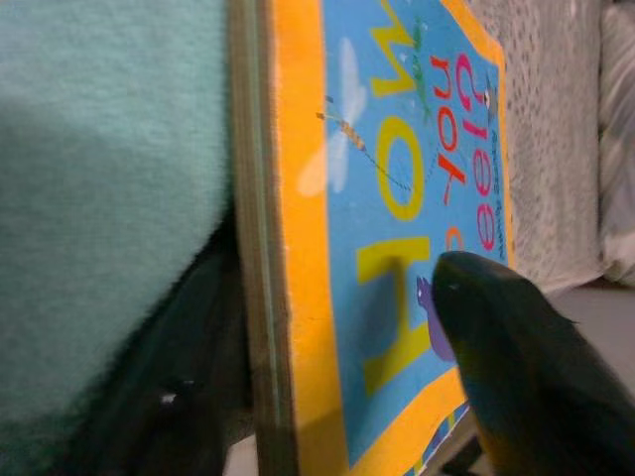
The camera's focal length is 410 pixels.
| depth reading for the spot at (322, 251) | 8 cm |
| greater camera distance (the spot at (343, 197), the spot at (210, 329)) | the spot at (343, 197) |
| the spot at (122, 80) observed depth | 6 cm |
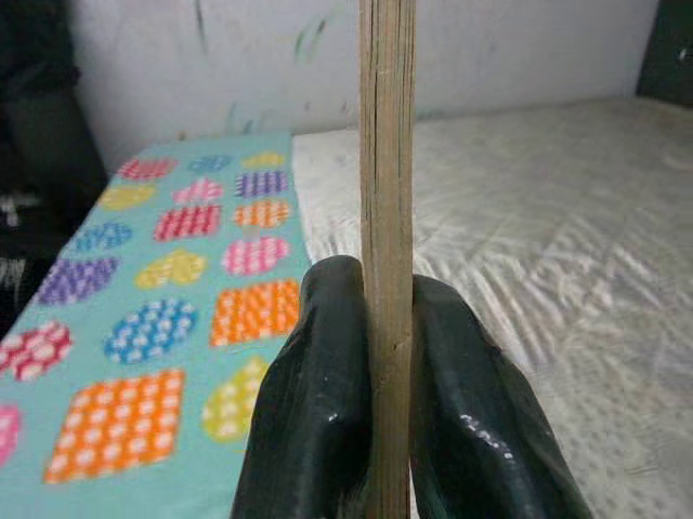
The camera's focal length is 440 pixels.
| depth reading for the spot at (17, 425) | 52 cm |
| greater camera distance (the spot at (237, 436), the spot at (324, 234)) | the spot at (324, 234) |
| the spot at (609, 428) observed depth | 46 cm |
